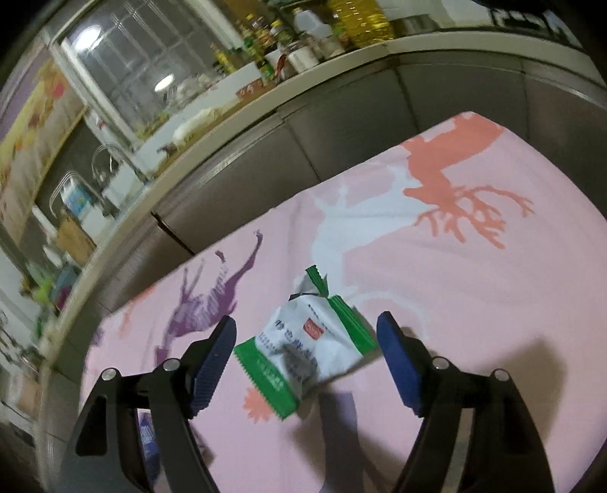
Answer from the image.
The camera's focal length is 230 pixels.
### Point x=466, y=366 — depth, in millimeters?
Around 97 millimeters.

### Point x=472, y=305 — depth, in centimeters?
Approximately 11.5 centimeters.

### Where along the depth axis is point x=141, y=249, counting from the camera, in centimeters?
Roughly 49.7 centimeters from the viewpoint.

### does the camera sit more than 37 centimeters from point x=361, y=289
Nope

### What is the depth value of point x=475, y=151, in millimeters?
Roughly 173 millimeters.

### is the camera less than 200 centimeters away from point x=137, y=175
Yep

